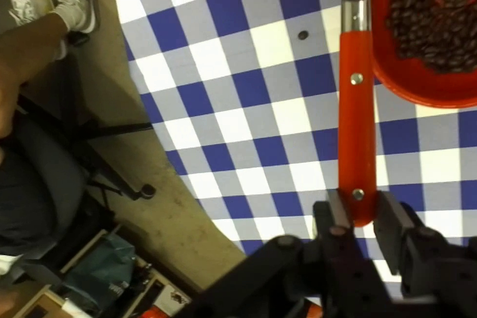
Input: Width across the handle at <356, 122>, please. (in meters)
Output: 0.017 m.
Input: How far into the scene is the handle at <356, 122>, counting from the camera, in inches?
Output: 6.5 in.
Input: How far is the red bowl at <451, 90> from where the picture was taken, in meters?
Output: 0.335 m.
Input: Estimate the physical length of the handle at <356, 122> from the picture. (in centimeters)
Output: 9.1 cm.
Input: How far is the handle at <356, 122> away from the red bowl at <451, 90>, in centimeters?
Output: 21.5 cm.
